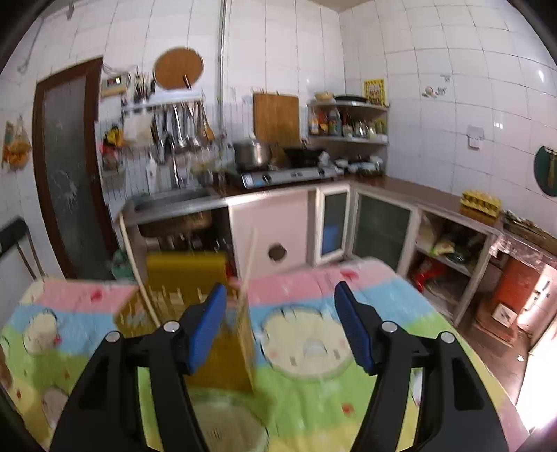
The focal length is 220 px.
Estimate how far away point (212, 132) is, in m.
1.350
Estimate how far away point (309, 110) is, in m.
1.763
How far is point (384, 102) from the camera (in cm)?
155.7
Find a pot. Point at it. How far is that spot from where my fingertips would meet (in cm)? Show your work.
Where the fingertips would meet: pixel (281, 287), depth ≈ 12.9 cm
Pot: pixel (252, 154), depth ≈ 124.4 cm
Ahead = object depth − fingertip depth = 124.4 − 12.9 = 111.5 cm
Right of the fingertips ≈ -16.3 cm
Down from the fingertips ≈ -48.4 cm
Total distance = √(ahead² + right² + down²) = √(111.5² + (-16.3)² + (-48.4)²) = 122.6 cm
